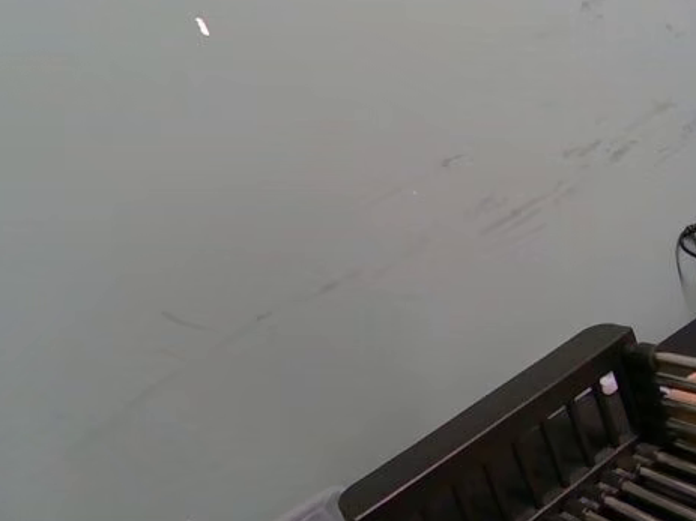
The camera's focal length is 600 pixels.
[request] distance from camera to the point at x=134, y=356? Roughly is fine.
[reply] 41 centimetres.
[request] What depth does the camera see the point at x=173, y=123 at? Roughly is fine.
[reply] 37 centimetres from the camera.
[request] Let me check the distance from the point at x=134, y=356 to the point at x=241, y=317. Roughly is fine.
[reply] That's roughly 8 centimetres.
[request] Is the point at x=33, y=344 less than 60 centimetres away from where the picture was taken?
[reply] Yes
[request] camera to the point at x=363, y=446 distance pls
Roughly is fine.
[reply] 49 centimetres, roughly.
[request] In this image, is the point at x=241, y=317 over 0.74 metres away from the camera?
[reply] No
